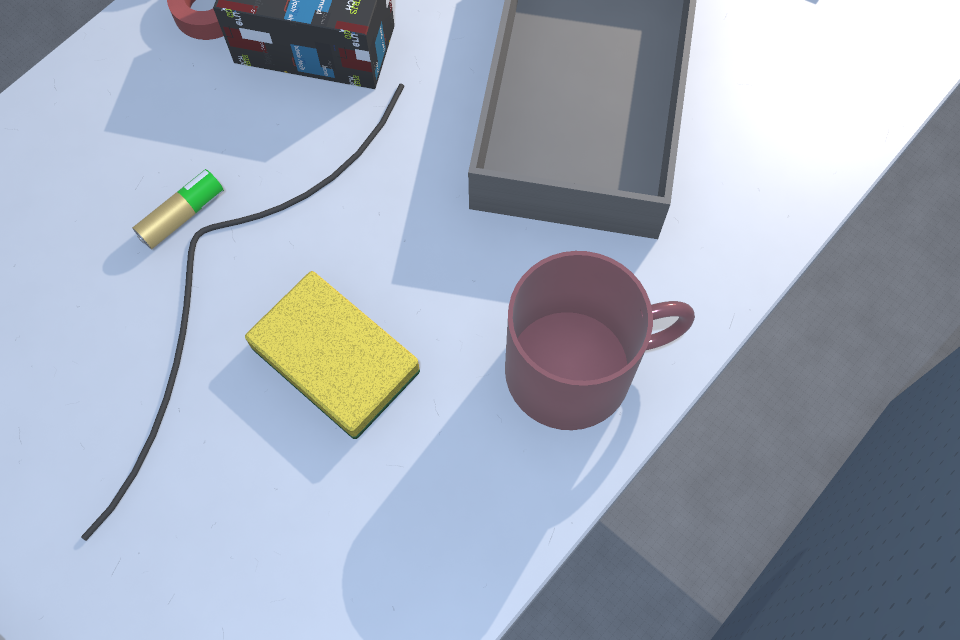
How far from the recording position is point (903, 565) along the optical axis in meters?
0.85

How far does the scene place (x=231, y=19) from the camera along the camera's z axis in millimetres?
770

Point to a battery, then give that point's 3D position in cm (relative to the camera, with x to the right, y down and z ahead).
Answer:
(178,209), at (-22.3, -8.2, 75.6)

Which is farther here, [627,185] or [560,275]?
[627,185]

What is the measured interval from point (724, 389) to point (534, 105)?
1.02 m

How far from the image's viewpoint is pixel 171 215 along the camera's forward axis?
0.75m

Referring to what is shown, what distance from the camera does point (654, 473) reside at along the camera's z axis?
1.66 m

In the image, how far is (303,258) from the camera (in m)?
0.76

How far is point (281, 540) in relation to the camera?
0.69 metres

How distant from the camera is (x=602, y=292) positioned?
2.274 feet

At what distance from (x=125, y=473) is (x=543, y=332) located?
30.7cm

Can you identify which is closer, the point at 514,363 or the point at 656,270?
the point at 514,363

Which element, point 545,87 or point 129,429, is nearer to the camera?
point 129,429

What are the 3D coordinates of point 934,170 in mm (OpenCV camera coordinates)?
(829, -273, 1866)

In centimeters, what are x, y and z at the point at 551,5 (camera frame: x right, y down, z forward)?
(5.9, -25.9, 84.2)

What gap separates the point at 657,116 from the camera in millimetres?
803

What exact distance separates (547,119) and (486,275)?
141 millimetres

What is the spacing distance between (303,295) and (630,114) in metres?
0.29
